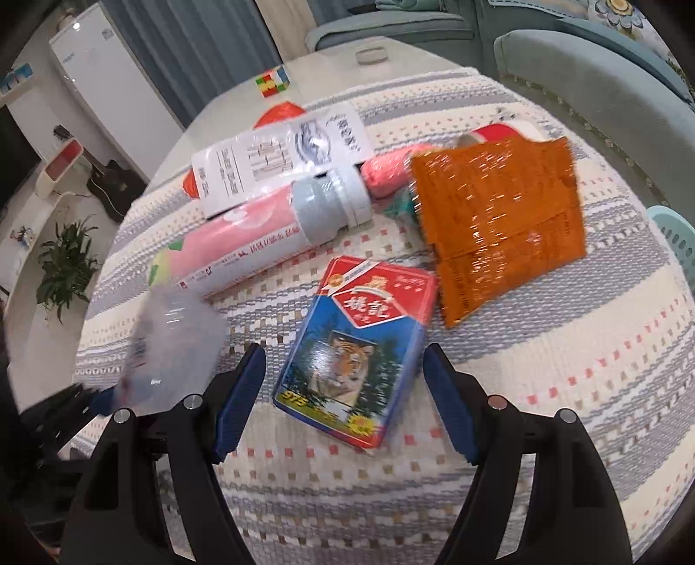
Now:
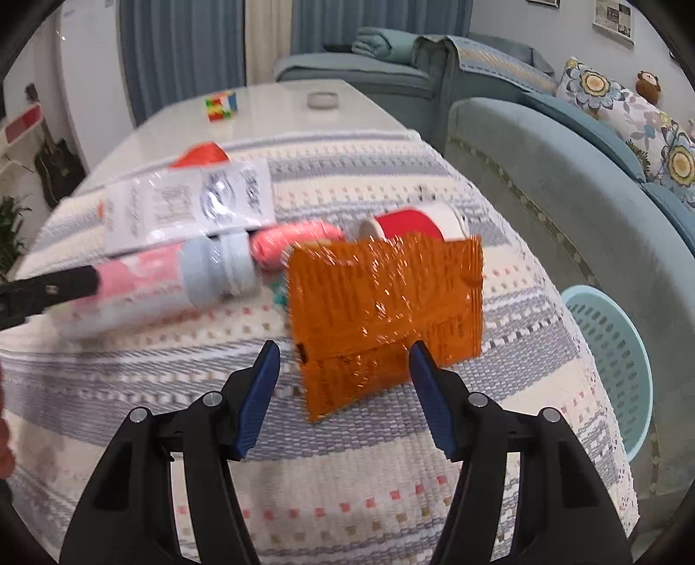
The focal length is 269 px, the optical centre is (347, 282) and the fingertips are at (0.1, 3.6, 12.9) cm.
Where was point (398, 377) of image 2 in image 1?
[521, 277]
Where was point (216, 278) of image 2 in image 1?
[333, 212]
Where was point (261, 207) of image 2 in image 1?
[358, 144]
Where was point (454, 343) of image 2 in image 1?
[563, 242]
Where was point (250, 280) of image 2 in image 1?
[365, 208]
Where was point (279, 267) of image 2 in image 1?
[392, 189]
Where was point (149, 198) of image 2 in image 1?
[242, 155]
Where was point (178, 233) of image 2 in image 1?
[280, 182]
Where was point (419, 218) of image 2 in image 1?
[508, 129]
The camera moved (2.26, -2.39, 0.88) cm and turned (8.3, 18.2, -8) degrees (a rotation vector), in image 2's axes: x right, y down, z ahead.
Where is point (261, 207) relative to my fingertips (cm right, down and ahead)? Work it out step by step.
Match in image 1: (358, 144)
Lens distortion: too large to triangulate
Depth by eye ~ 17.4 cm
Right of the camera ~ -5.9 cm
Down from the camera ~ -5.2 cm
Offset = (right, down, depth) - fingertips = (-5.9, -5.2, 17.4) - (0.1, 3.6, 12.9) = (-6.0, -8.8, 4.5) cm
Would closing now pinch that exact spot? no
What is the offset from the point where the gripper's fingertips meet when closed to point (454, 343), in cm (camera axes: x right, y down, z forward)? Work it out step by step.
Match in image 1: (563, 242)
Lens distortion: too large to triangulate
Depth by eye ~ 14.2 cm
Right of the camera ~ 6.1 cm
Down from the camera ~ 3.5 cm
Offset = (right, down, depth) - fingertips = (6.1, 3.5, 14.2) - (0.1, 3.6, 12.9) = (6.0, -0.1, 1.3) cm
Would closing now pinch that exact spot? no
